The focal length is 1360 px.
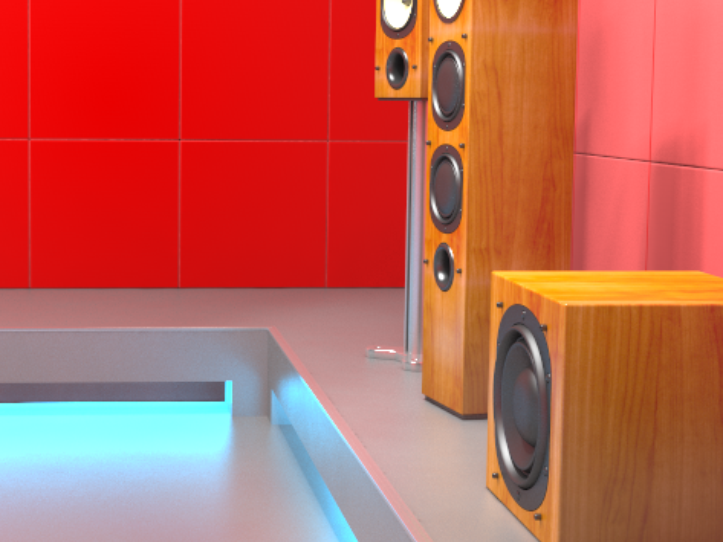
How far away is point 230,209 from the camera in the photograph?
4.53m

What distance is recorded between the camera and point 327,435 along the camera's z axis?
2.78 meters

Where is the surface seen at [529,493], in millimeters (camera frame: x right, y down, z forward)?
(245, 329, 2064)

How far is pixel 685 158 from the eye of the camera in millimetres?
3004

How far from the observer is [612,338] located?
6.30ft

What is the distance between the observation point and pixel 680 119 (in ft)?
9.92

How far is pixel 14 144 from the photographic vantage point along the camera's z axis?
14.3 ft

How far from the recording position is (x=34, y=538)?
2.70 meters

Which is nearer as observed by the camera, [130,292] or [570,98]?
[570,98]

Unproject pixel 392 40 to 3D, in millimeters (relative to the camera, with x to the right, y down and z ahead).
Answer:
(73, -554, 3265)

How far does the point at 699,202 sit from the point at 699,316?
105cm

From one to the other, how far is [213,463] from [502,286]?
4.39 ft

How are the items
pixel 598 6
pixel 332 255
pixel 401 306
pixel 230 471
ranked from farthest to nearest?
pixel 332 255 > pixel 401 306 > pixel 598 6 > pixel 230 471

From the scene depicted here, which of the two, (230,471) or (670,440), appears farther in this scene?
(230,471)

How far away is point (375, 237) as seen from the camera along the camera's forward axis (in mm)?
4635

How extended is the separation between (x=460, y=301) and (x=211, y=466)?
2.88ft

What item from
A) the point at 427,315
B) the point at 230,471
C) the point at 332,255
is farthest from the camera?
the point at 332,255

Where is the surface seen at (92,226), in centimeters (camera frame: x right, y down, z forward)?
(-89, -15, 445)

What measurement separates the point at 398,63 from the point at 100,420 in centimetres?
129

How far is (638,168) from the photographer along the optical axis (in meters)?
3.26

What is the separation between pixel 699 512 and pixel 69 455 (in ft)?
5.93

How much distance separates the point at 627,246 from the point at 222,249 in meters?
1.63

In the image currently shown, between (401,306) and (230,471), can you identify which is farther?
(401,306)
